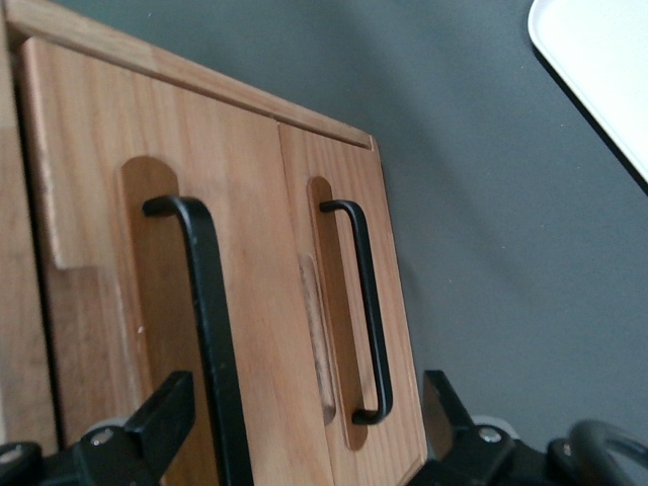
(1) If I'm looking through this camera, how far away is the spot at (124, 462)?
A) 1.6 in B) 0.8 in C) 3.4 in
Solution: C) 3.4 in
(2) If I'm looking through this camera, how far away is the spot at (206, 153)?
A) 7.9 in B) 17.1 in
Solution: A) 7.9 in
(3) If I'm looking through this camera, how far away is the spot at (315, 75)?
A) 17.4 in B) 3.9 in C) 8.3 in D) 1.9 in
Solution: A) 17.4 in
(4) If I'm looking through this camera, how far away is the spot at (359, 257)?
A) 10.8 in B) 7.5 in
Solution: A) 10.8 in
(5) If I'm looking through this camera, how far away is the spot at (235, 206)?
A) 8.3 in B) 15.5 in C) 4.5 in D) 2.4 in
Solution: A) 8.3 in
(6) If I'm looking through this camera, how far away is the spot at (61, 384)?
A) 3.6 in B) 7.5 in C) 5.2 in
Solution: C) 5.2 in
